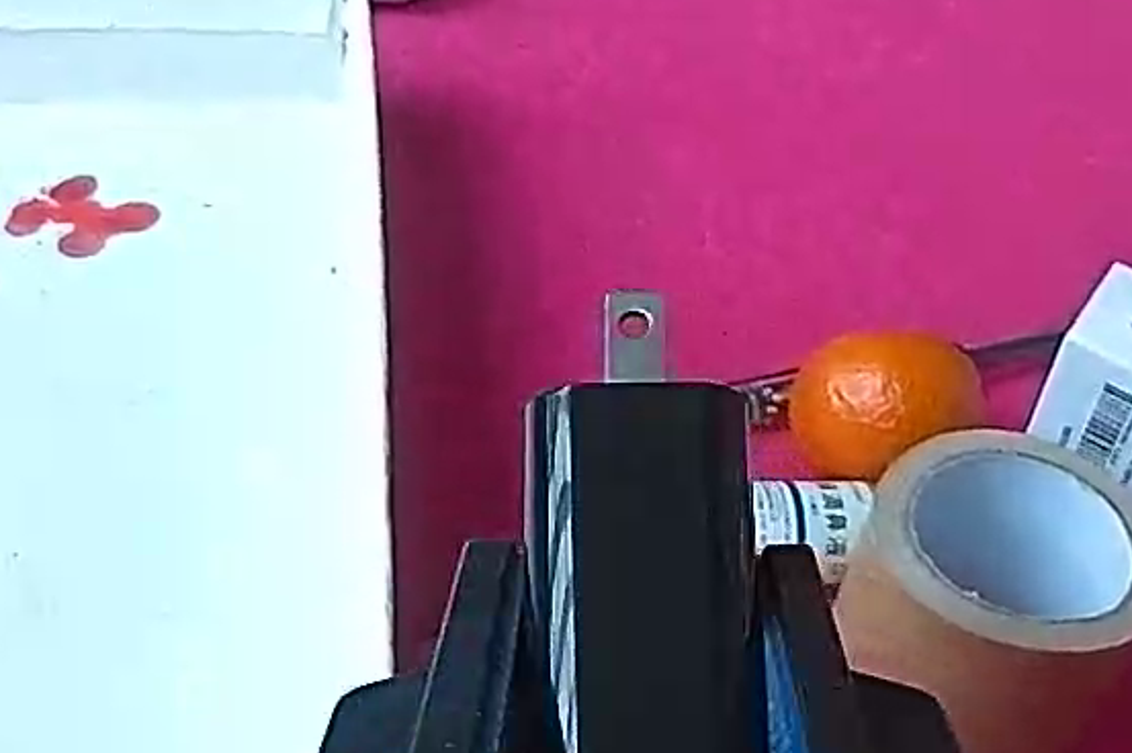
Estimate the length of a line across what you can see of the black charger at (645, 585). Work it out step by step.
Actual size ≈ 1.9 cm
Endpoints: (533, 585), (752, 585)
Size in pixels = 752 − 533 = 219 px
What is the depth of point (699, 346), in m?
0.300
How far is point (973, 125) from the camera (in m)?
0.403
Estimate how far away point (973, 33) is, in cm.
46.0
